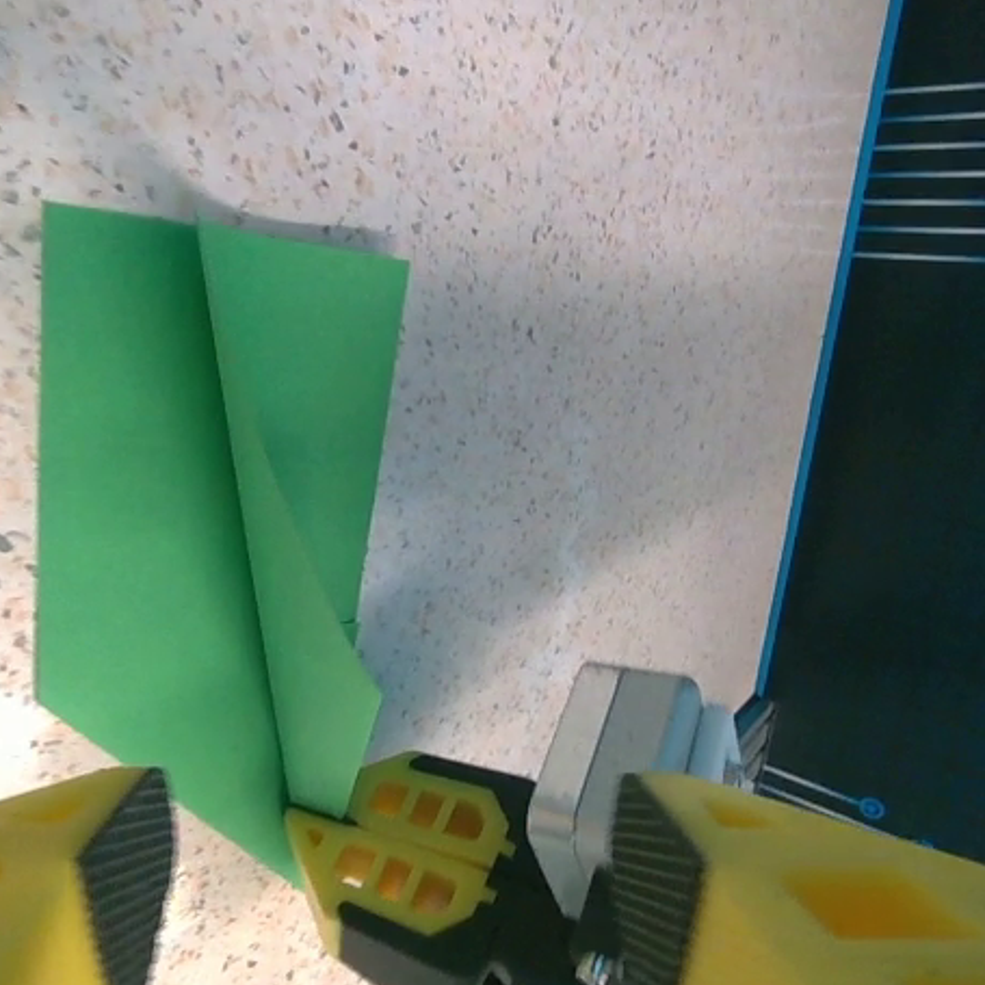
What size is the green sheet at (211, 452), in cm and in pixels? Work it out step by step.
Real size ≈ 14.1 cm
Opposite edges: (188, 805), (226, 229)
Size in the image = √((226 − 188)² + (805 − 229)²) = 577 px
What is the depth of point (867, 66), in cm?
51.5
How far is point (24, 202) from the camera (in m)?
0.150
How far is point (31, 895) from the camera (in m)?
0.064
